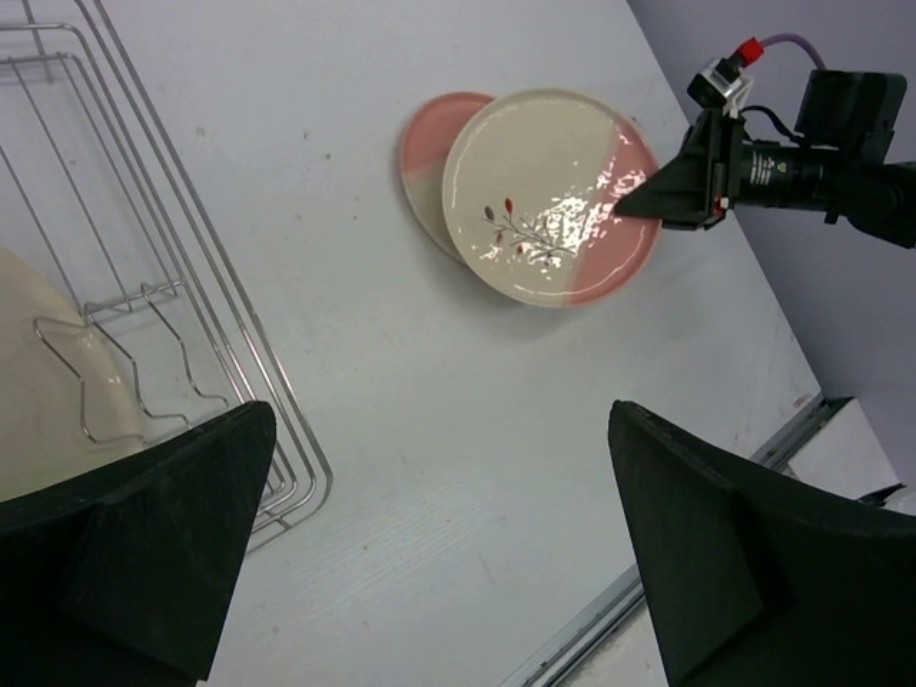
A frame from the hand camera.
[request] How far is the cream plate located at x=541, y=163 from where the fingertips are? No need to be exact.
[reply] About 45 centimeters.
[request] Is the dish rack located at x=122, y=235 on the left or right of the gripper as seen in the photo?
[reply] I'd say left.
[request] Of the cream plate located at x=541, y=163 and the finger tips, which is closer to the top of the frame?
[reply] The cream plate located at x=541, y=163 is closer to the top edge than the finger tips.
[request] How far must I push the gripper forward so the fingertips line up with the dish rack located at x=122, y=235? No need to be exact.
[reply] 25 centimeters from the fingertips.
